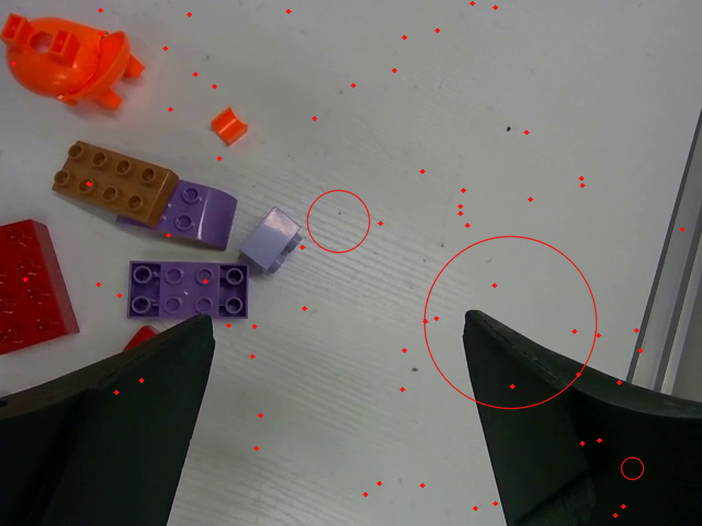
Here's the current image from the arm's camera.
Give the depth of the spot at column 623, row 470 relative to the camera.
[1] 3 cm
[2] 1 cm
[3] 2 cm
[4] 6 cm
[4]
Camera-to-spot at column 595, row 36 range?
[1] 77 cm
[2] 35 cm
[2]
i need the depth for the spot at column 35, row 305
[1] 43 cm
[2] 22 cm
[2]
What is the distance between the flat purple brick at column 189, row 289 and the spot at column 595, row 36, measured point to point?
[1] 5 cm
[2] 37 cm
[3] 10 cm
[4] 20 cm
[2]
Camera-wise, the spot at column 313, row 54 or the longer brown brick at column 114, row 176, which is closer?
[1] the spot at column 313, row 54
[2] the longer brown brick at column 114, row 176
[2]
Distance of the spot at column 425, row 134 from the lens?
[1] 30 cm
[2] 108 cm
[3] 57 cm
[1]
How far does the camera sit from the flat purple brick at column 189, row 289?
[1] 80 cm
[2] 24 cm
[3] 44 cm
[2]
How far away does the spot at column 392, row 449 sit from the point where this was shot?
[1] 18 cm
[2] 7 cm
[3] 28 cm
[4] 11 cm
[3]
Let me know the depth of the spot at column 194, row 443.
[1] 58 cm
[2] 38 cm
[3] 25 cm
[3]
